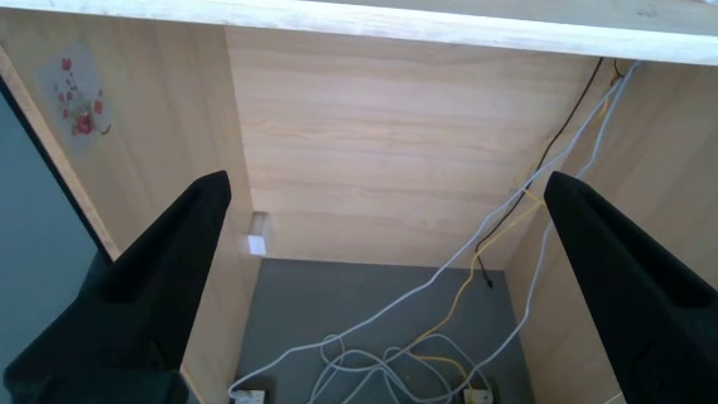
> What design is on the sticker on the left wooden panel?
Red flowers
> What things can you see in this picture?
Wooden panels, a desk-like top, several cables, a floral sticker, grey floor, black gripper fingers
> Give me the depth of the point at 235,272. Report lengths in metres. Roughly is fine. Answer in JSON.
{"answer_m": 1.03}
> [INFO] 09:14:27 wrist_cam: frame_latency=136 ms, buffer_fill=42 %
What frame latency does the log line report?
136 ms
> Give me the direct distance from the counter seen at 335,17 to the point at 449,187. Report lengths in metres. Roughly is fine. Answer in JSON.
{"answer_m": 0.96}
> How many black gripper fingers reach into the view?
Two
